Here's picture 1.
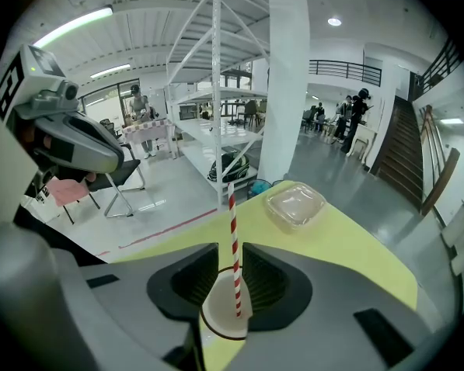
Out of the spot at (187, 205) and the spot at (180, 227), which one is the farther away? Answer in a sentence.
My answer is the spot at (187, 205).
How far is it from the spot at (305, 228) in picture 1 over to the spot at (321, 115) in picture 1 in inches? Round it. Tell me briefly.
Straight line: 234 inches.
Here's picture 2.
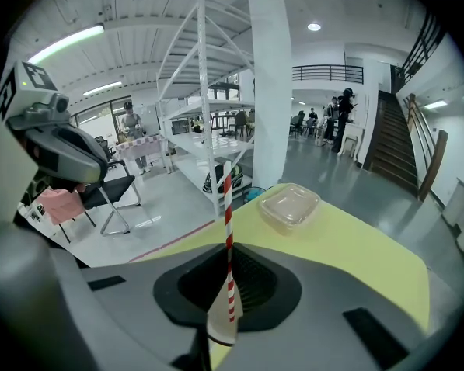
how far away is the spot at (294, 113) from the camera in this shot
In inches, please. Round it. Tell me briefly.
Around 196 inches.
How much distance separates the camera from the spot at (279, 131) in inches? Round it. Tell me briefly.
Looks like 37 inches.
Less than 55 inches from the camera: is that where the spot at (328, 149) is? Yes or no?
no
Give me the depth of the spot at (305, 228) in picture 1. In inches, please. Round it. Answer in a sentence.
Its depth is about 10 inches.
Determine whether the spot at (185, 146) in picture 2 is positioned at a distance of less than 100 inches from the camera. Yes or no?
yes
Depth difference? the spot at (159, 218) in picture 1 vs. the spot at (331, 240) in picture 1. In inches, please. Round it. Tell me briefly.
33 inches, approximately.
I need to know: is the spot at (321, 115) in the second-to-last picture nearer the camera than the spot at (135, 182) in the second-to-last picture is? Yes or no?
no
